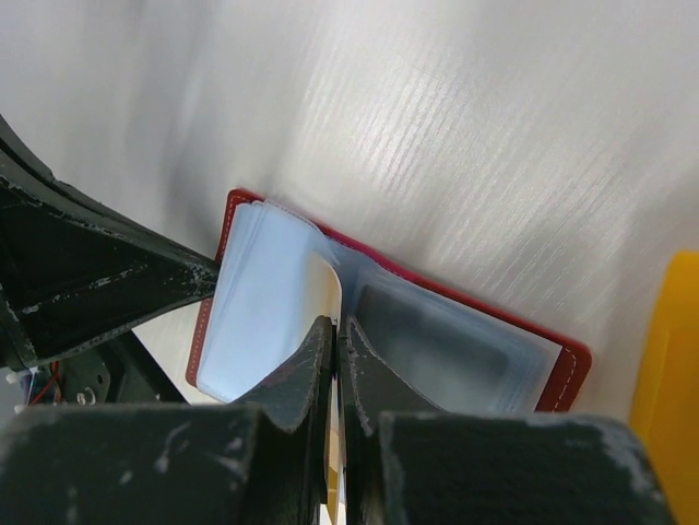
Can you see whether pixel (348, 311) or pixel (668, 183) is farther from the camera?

Pixel (348, 311) is further away.

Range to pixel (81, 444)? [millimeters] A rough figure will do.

Roughly 32 mm from the viewpoint.

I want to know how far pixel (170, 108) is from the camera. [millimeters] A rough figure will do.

218 mm.

